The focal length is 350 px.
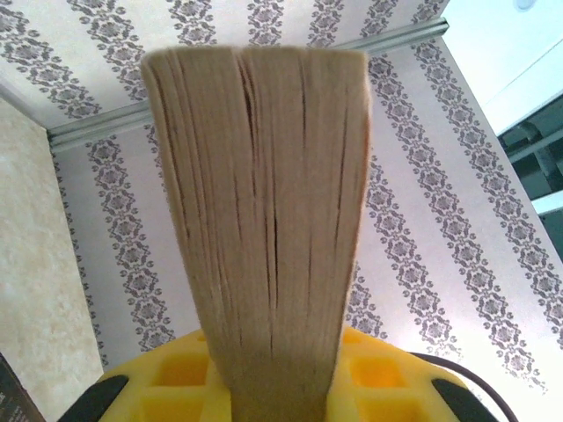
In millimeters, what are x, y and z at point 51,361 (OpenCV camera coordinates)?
(-299, 197, 456)

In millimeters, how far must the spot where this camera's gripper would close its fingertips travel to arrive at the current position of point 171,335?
656

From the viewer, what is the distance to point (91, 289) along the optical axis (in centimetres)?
69.3

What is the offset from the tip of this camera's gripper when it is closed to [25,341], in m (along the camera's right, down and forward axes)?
(-0.309, 0.123, 0.327)

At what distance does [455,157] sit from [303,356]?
843 mm

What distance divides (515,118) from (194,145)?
259.9cm

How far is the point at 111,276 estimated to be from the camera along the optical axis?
0.70 m

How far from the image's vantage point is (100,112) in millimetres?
736

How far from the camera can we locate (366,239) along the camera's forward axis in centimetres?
74.1

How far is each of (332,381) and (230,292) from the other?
0.090ft

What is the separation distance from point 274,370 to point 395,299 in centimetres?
71.4

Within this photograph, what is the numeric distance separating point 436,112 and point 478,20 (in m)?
1.35

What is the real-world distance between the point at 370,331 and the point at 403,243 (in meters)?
0.20

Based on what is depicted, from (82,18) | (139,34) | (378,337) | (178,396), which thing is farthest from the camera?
(378,337)

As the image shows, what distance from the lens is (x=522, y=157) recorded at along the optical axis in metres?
2.28

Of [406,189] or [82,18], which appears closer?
[82,18]

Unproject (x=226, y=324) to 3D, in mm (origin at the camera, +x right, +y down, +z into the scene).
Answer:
(-9, 20, 63)

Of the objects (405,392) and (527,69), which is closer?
(405,392)

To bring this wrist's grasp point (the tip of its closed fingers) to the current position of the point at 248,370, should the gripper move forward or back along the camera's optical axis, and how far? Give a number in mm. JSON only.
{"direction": "back", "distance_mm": 29}

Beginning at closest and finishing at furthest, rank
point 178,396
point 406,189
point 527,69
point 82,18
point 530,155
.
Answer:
point 178,396
point 82,18
point 406,189
point 527,69
point 530,155

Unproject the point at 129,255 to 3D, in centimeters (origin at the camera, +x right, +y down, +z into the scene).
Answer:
(-30.1, 8.6, 71.2)

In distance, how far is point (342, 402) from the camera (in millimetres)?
64

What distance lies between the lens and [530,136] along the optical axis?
2.20 meters

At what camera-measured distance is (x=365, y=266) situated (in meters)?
0.73

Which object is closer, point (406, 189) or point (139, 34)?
point (139, 34)

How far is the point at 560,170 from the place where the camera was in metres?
2.13

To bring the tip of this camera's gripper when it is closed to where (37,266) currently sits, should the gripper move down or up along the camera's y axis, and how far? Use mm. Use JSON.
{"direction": "down", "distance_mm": 42}
